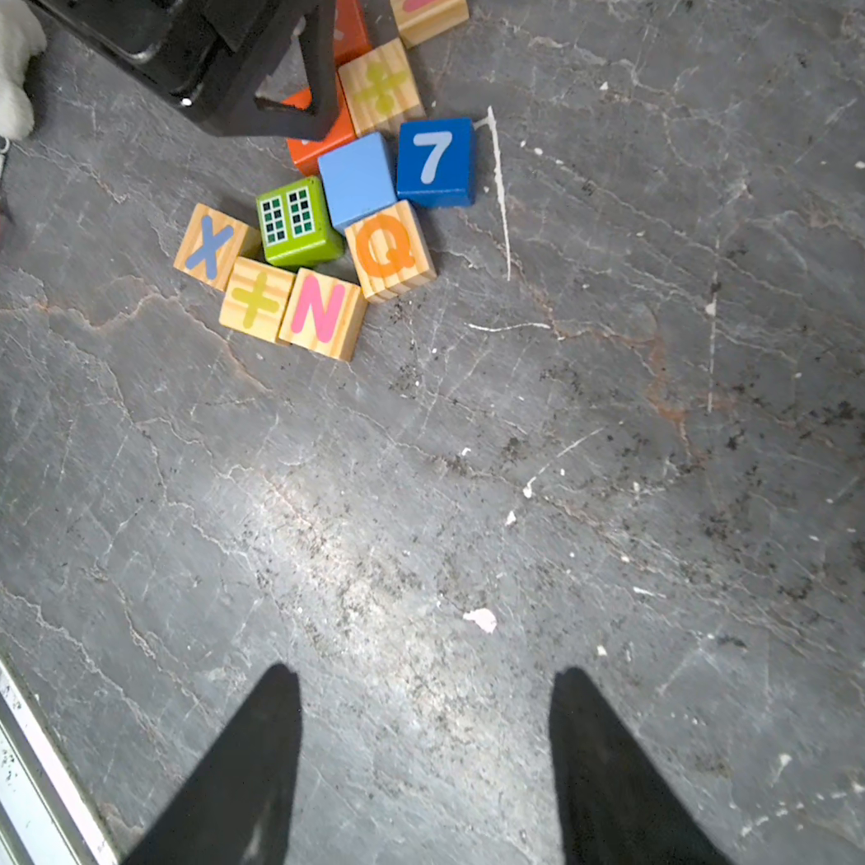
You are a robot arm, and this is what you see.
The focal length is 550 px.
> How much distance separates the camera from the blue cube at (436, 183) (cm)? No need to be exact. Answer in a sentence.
The blue cube at (436, 183) appears at a camera distance of 22 cm.
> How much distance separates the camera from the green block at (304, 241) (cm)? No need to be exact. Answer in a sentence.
The green block at (304, 241) appears at a camera distance of 23 cm.
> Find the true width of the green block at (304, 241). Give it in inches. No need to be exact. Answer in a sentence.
The real-world width of the green block at (304, 241) is close to 1 in.
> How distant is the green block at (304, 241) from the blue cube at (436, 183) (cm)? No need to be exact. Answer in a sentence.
The direct distance between the blue cube at (436, 183) and the green block at (304, 241) works out to 6 cm.
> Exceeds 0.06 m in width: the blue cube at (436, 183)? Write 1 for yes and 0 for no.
0
